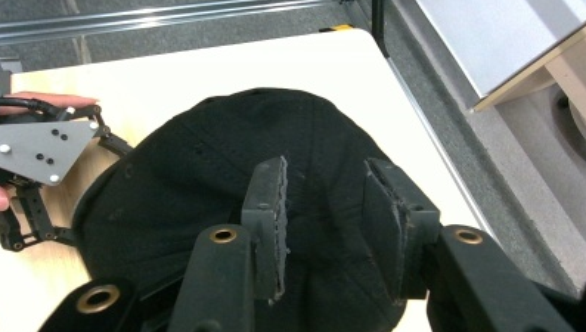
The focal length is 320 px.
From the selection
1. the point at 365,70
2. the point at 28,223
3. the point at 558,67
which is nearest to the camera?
the point at 28,223

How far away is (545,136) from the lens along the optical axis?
1.484m

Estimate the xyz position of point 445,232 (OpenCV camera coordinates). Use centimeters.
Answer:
(3.4, 1.5, 7.1)

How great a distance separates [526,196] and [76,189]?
1.550 metres

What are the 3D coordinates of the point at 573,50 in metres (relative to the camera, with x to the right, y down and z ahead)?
(0.946, -0.389, 1.058)

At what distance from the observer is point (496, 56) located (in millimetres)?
1249

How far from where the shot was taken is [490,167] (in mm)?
1328

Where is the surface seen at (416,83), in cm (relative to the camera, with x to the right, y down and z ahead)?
(54.9, -36.6, 140.6)

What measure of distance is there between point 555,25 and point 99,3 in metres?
1.623

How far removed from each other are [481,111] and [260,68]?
133.4 centimetres

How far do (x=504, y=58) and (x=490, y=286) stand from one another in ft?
4.856

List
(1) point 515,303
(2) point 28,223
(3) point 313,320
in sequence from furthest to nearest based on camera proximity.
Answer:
1. (2) point 28,223
2. (3) point 313,320
3. (1) point 515,303

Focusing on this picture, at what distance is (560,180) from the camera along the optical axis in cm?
139.7

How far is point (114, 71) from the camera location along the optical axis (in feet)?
1.352

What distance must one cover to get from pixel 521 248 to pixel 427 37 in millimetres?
986

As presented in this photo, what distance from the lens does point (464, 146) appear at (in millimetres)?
1334

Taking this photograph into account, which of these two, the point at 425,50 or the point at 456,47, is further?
the point at 425,50

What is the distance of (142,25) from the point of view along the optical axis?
121.2 centimetres

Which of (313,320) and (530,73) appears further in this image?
(530,73)

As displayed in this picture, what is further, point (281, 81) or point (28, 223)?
point (281, 81)

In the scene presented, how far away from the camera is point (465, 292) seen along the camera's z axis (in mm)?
56

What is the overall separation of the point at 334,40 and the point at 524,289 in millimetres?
526

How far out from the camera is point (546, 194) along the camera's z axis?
1348 mm
